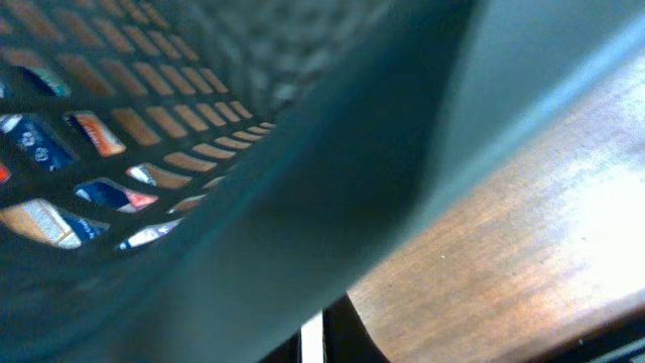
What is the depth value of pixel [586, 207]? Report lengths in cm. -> ~28.2 centimetres
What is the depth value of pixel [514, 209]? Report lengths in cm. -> ~29.2 centimetres
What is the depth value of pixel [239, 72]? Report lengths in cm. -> ~28.1 centimetres
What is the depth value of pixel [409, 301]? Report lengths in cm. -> ~32.7 centimetres
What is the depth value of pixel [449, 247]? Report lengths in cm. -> ~30.9 centimetres
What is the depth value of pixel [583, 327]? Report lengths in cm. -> ~30.3 centimetres
